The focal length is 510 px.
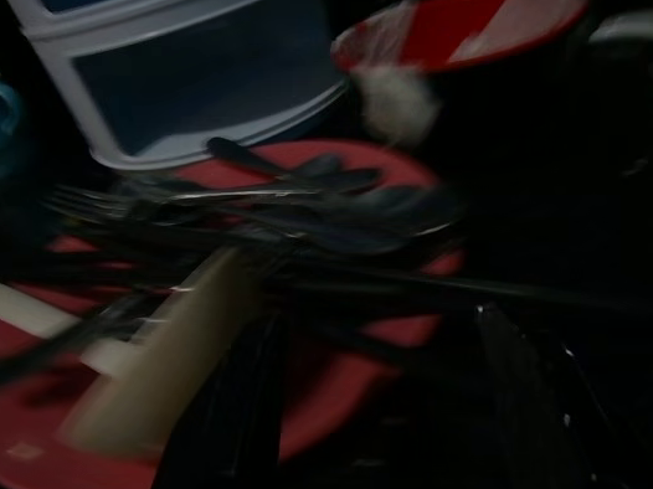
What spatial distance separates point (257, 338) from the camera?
9.1 cm

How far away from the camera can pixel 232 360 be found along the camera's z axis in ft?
0.28

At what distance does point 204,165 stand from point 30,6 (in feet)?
0.49

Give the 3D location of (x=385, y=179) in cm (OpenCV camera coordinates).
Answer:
(2.9, -3.2, 24.7)

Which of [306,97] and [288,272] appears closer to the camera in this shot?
[288,272]

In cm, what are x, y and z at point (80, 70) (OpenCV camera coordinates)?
(-16.3, -11.6, 33.5)

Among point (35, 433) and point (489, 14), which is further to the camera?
point (489, 14)

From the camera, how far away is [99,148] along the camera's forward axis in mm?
375

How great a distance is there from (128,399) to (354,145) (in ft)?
0.64

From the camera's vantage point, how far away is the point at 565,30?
0.736 ft

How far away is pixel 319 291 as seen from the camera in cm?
17.2

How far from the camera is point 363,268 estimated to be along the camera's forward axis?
174 mm

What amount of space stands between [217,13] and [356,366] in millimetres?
244

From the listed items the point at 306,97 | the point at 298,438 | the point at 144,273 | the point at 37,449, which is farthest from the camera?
the point at 306,97

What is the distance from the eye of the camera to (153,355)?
4.83 inches

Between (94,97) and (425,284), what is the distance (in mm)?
289

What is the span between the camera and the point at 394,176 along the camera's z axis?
9.65 inches

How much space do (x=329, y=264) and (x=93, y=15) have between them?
232 mm

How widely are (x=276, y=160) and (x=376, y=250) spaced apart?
129 millimetres

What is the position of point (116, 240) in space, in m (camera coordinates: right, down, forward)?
(-0.104, -0.002, 0.249)

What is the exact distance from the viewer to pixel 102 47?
1.015ft

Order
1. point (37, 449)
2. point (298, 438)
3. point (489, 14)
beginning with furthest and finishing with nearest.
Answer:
point (489, 14) → point (37, 449) → point (298, 438)

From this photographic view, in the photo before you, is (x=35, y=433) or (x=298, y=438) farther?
(x=35, y=433)
